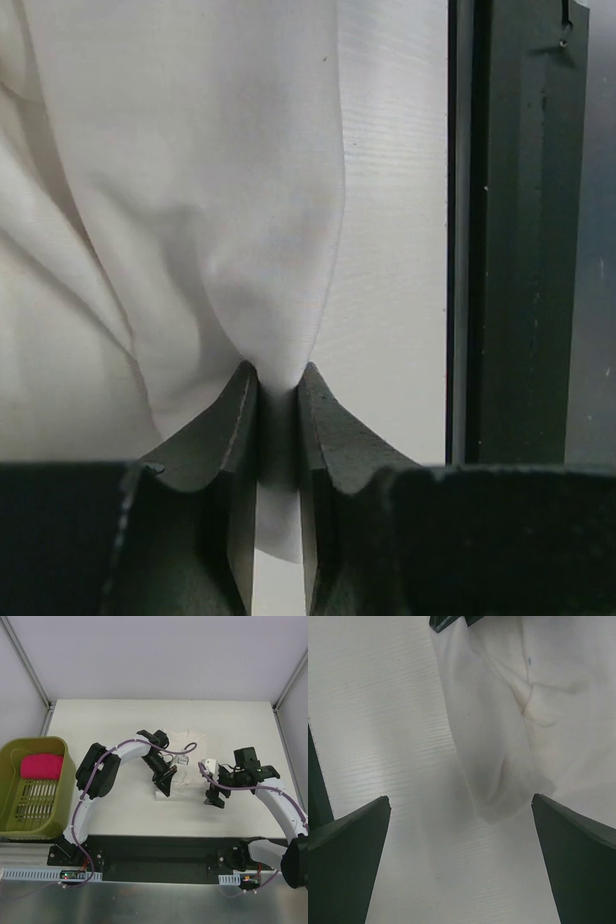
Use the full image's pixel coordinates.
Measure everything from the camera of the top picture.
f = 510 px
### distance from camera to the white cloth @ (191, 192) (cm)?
around 14.3 cm

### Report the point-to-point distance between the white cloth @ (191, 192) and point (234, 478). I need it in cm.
around 9.2 cm

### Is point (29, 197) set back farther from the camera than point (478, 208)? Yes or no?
no

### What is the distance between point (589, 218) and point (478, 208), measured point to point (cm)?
around 15.6 cm

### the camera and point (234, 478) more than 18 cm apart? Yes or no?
no

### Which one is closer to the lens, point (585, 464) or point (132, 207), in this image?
point (132, 207)

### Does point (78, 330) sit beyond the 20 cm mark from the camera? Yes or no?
no

